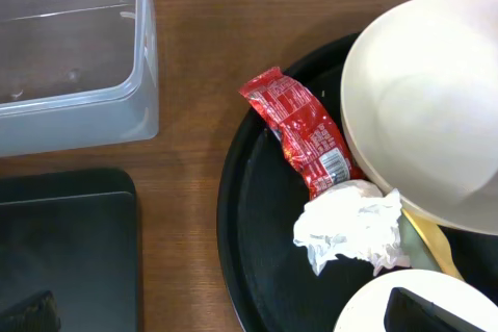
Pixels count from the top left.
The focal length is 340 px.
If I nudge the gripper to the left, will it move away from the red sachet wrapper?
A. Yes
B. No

A

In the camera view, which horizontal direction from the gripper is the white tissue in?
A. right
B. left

A

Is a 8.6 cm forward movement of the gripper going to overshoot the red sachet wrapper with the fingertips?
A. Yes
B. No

B

